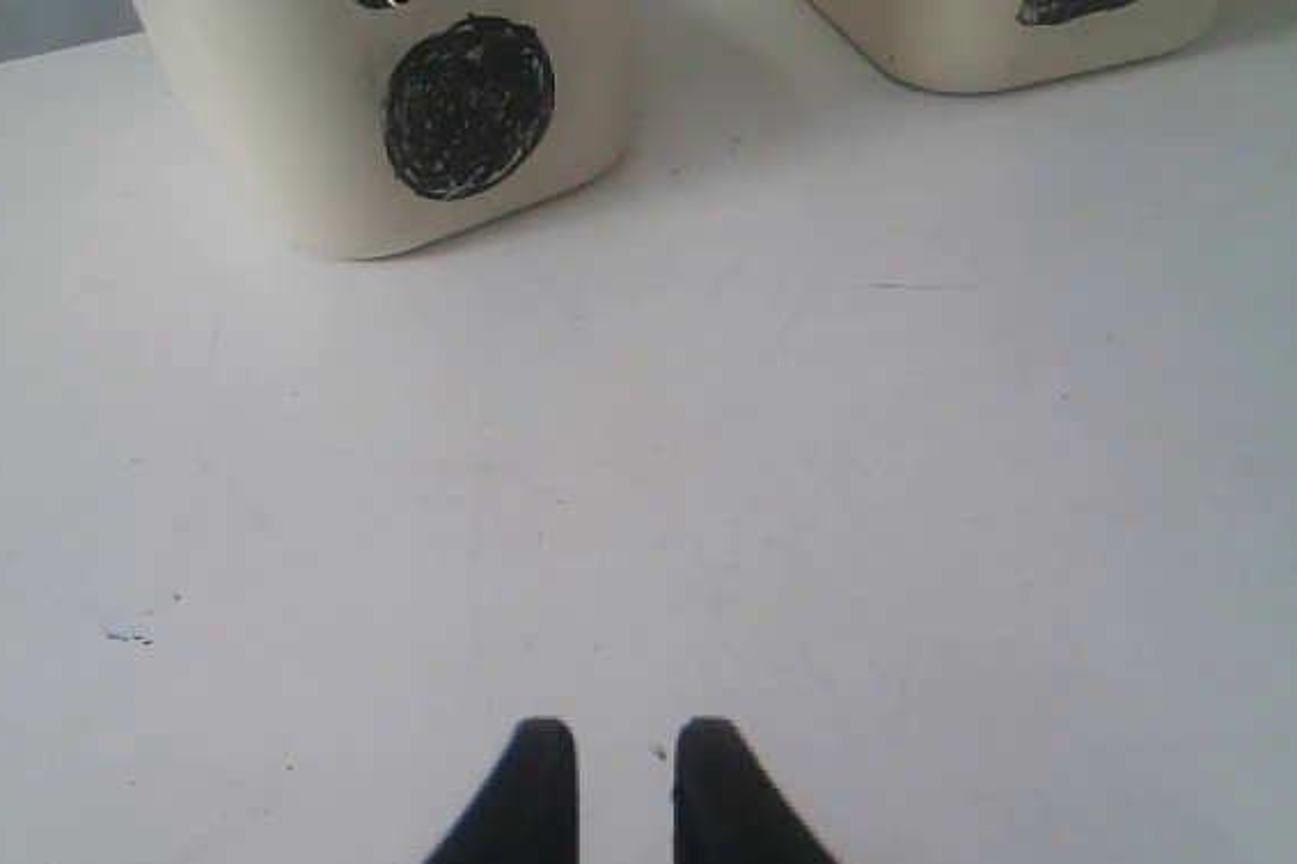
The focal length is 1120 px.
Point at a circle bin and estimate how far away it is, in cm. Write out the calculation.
Pixel: (452, 140)
Opposite edges: (202, 129), (626, 129)
Size in pixels = 626 - 202 = 424 px
Physical size ≈ 16.1 cm
Depth = focal length × physical size / size in pixels = 1120 × 16.1 / 424 = 42.5 cm
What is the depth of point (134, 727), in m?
0.278
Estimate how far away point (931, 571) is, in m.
0.293
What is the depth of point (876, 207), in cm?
42.8
